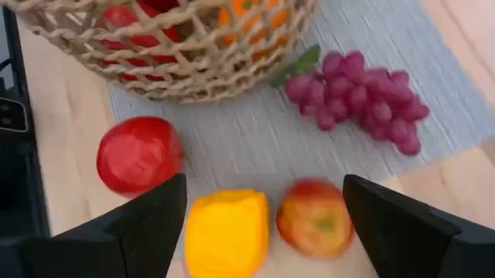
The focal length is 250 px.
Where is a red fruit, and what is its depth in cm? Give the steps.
Location: (140, 150)
Opposite edges: (99, 175), (176, 134)
Size in pixels = √((176 - 99)² + (175 - 134)²) = 87 px
Actual size ≈ 7.4 cm
Distance = focal length · actual size / size in pixels = 250 · 7.4 / 87 = 21.3 cm
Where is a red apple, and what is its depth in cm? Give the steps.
Location: (315, 226)
Opposite edges: (284, 201), (353, 235)
Size in pixels = √((353 - 284)² + (235 - 201)²) = 77 px
Actual size ≈ 5.8 cm
Distance = focal length · actual size / size in pixels = 250 · 5.8 / 77 = 18.8 cm
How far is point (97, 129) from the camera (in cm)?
29.9
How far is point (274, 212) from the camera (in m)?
0.245
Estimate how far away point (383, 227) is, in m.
0.081
